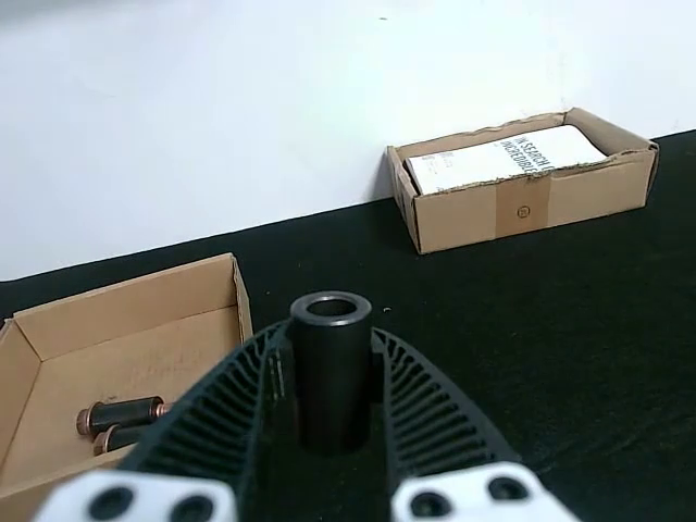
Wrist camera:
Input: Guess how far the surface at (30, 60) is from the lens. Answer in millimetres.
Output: 370 millimetres from the camera.
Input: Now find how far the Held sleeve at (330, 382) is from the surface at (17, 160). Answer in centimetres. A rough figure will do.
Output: Around 41 centimetres, point to point.
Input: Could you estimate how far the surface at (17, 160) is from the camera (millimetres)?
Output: It's 407 millimetres away.
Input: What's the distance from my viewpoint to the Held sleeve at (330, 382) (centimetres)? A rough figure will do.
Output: It's roughly 12 centimetres from the lens.
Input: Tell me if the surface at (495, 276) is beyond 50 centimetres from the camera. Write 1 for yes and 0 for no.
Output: 0
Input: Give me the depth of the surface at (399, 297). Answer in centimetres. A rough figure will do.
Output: Estimated at 36 centimetres.
